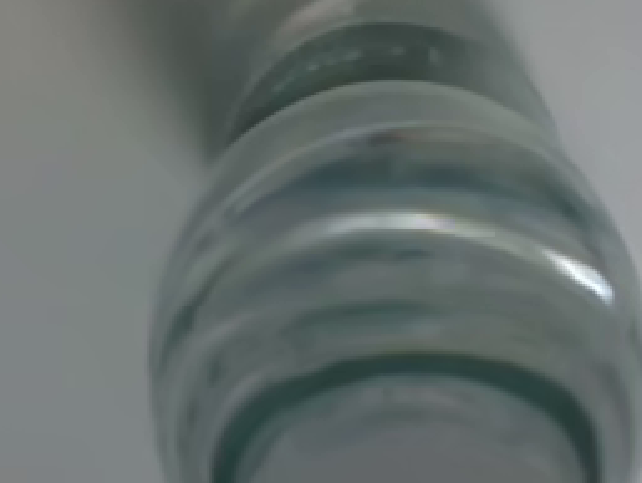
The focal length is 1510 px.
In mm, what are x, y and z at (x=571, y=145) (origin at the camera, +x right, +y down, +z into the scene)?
(46, -18, 278)

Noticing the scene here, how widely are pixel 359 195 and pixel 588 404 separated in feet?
0.114

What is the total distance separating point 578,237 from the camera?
16.0 centimetres

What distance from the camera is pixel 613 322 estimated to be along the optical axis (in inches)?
5.98

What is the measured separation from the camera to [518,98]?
0.264 metres

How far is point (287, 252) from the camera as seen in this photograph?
150mm

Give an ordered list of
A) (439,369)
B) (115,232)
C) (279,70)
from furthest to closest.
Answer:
(115,232)
(279,70)
(439,369)

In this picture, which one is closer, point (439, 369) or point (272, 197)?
point (439, 369)

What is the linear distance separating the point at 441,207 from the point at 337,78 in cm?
7.0

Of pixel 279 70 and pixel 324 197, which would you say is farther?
pixel 279 70

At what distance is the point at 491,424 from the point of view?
0.120m

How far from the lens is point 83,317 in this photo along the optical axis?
288mm

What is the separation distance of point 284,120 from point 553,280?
0.053 m

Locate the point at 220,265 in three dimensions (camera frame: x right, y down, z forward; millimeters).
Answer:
(-11, 2, 159)

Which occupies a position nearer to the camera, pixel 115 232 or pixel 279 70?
pixel 279 70

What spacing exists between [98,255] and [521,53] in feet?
0.284

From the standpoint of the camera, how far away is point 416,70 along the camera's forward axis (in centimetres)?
21.6

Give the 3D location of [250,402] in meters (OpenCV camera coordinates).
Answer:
(-0.006, 0.014, 0.135)

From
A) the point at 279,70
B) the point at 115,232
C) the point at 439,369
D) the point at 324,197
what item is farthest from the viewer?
the point at 115,232

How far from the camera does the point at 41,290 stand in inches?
11.30

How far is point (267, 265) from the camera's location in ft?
0.495

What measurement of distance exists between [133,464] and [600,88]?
0.377 ft

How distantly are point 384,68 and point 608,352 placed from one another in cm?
8.1
